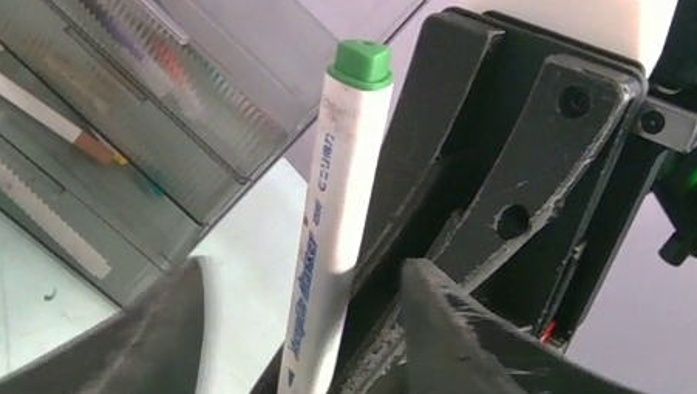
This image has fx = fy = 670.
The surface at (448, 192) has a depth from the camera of 18.9 centimeters.
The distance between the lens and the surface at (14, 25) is 43.2 centimeters.
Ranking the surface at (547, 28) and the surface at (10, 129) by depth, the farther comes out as the surface at (10, 129).
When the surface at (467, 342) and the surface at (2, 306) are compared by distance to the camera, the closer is the surface at (467, 342).
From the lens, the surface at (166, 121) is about 43.6 centimeters away.
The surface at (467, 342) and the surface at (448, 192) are 9.6 centimeters apart.
